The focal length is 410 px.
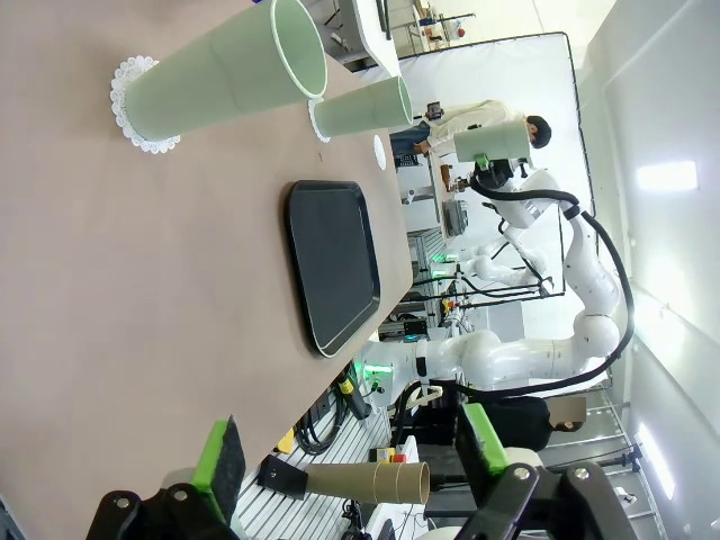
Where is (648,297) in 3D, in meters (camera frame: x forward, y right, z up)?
(3.609, 3.195, -0.195)

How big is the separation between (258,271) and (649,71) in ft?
13.31

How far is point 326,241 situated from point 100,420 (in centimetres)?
50.1

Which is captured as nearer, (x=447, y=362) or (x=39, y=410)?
(x=39, y=410)

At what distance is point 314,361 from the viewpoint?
592mm

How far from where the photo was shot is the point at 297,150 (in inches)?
24.68

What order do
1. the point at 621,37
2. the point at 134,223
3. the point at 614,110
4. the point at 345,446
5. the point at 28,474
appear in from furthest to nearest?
the point at 614,110, the point at 621,37, the point at 345,446, the point at 134,223, the point at 28,474

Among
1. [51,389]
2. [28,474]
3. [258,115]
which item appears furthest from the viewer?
[258,115]

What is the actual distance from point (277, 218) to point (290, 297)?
0.11 metres

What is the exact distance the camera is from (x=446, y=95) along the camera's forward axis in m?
3.23

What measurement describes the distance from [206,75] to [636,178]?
458.5cm

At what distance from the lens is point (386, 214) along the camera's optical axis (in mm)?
1181

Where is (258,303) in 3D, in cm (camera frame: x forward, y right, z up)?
(46.8, -11.0, -2.8)

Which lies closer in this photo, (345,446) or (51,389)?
(51,389)

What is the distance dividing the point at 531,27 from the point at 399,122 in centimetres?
417.4

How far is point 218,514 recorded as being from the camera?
8.6cm

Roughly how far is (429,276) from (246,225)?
221.8 cm

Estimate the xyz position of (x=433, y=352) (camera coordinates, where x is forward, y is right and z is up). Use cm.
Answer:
(102.7, 20.8, -18.9)

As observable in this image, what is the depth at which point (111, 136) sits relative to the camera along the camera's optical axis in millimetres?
273

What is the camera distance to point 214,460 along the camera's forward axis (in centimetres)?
10.5

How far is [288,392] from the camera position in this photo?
504 millimetres

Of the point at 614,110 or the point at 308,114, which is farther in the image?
the point at 614,110

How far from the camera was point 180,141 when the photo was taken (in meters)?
0.36
